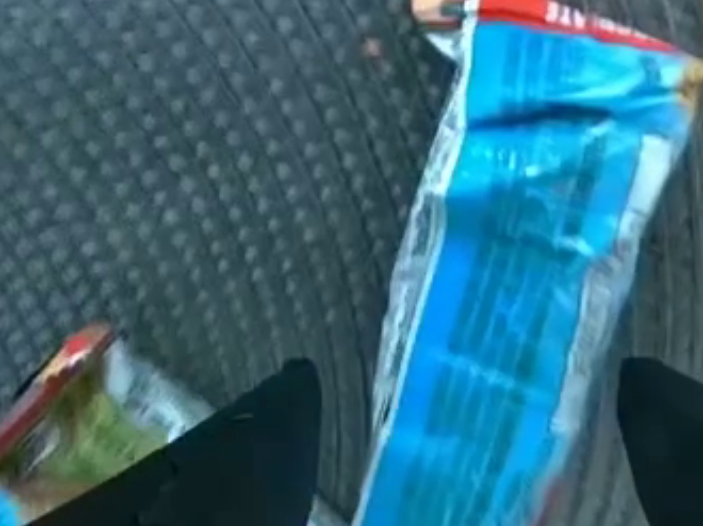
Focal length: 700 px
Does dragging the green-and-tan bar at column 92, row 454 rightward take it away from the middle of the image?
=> no
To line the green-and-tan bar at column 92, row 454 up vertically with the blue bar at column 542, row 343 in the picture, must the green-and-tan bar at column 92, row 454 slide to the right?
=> yes
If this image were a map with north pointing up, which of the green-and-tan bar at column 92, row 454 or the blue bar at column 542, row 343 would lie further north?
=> the blue bar
